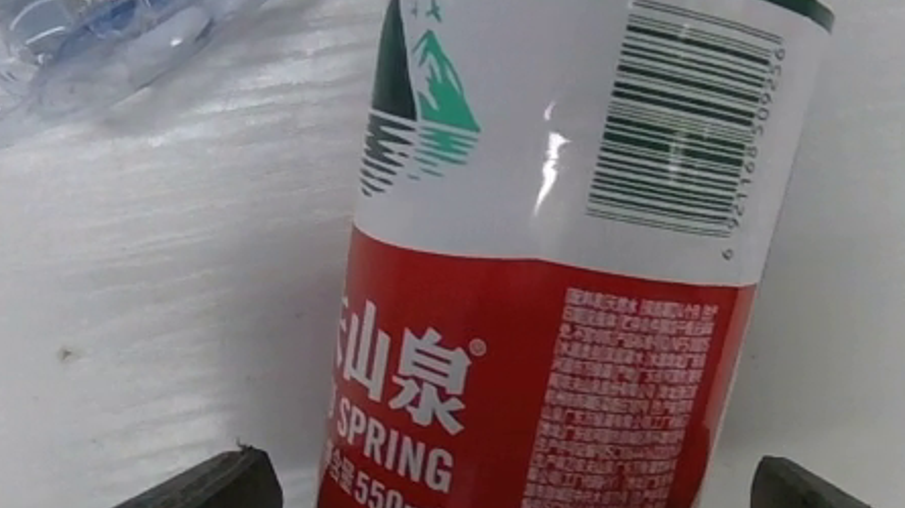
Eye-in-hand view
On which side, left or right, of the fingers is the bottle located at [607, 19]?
right
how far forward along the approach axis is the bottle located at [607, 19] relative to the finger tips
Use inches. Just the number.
0.6
